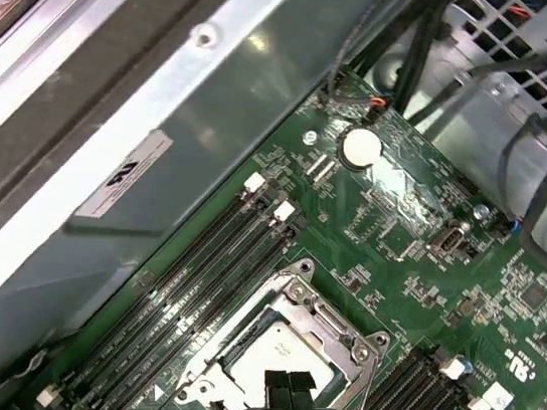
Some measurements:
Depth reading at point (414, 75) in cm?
~23.2 cm
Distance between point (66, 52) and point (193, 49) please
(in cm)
~2.1 cm
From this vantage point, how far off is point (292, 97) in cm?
~20.1 cm
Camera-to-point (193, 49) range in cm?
~6.8 cm
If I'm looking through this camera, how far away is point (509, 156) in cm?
~23.7 cm
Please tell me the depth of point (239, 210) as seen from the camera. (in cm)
~21.1 cm
